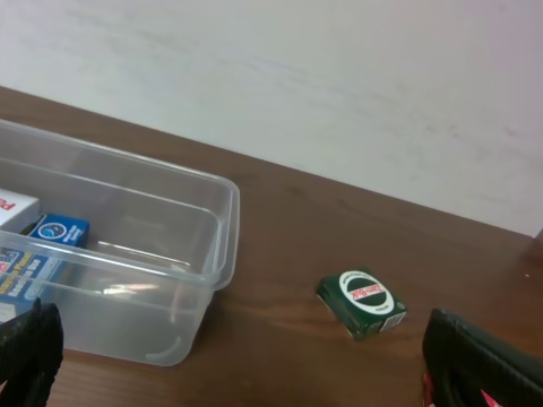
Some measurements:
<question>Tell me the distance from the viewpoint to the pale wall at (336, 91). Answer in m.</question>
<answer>0.56</answer>
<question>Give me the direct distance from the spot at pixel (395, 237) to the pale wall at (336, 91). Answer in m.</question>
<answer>0.23</answer>
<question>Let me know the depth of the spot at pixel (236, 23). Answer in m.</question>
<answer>0.51</answer>
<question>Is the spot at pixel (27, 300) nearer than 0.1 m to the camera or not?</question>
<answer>No.</answer>
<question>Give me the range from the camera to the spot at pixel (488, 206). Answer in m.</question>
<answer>0.67</answer>
